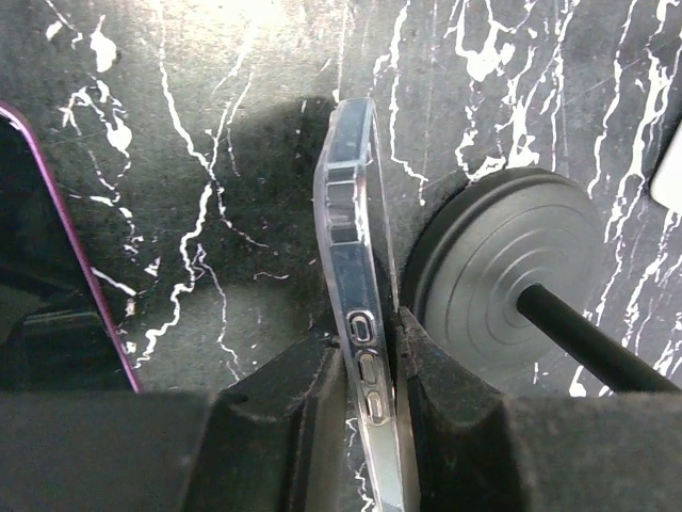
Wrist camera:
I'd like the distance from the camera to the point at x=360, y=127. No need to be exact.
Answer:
11cm
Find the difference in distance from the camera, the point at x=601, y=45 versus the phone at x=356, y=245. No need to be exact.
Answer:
11cm
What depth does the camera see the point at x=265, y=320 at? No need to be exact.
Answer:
18cm
